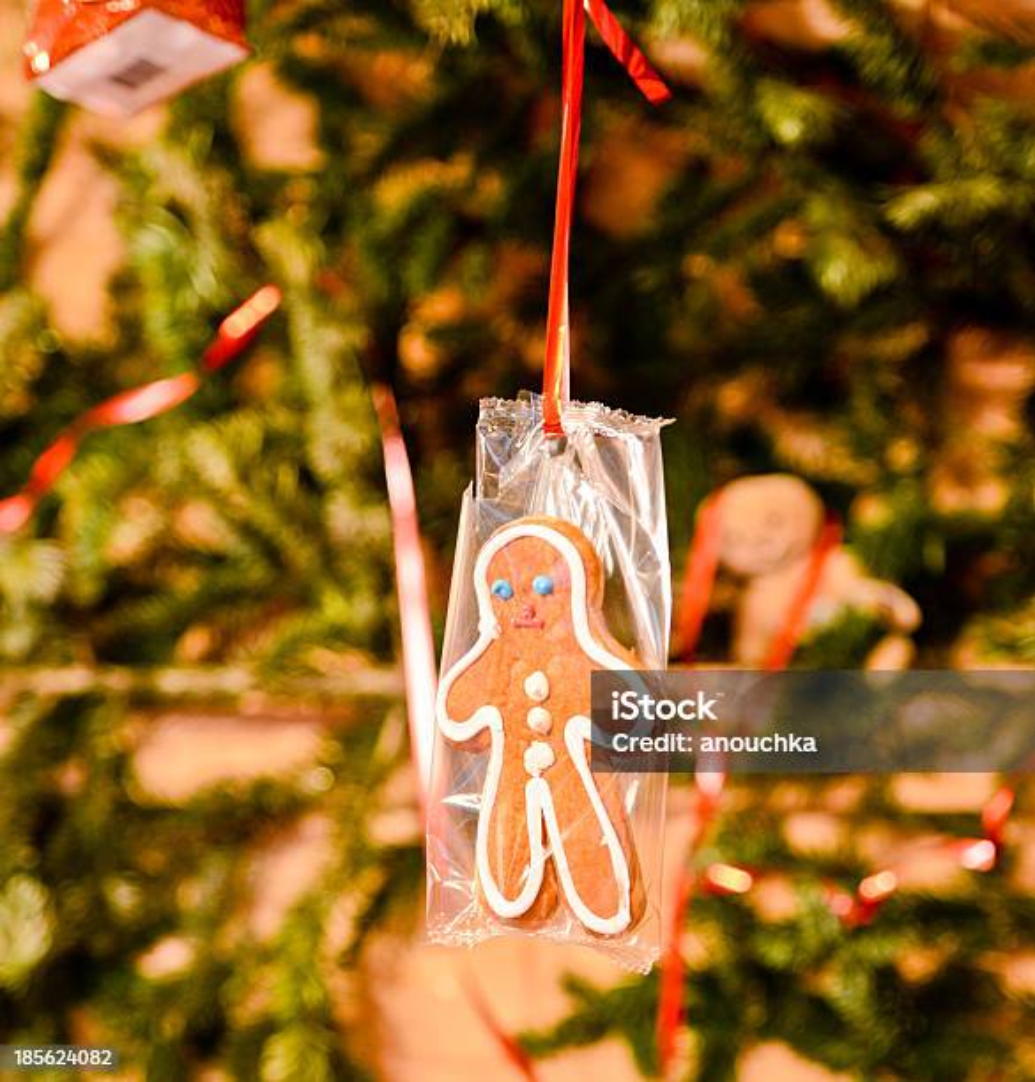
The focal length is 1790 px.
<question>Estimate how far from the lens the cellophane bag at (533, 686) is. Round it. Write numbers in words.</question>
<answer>Fifty-three centimetres.</answer>
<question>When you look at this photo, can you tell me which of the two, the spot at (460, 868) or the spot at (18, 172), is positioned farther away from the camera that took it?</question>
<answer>The spot at (18, 172).</answer>
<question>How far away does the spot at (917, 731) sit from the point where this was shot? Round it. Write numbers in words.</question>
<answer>Sixty-four centimetres.</answer>
